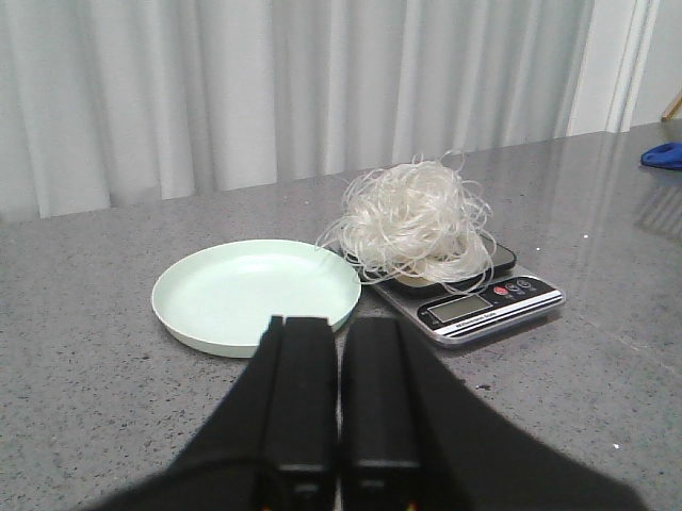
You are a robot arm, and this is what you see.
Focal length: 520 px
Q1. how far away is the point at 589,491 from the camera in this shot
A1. about 6.0 centimetres

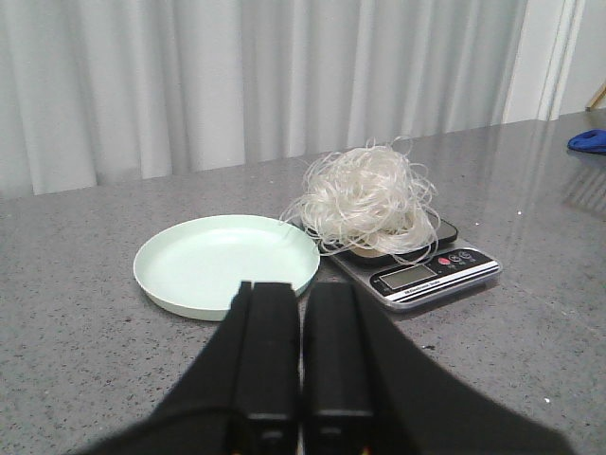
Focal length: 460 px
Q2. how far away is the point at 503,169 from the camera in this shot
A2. about 80.2 centimetres

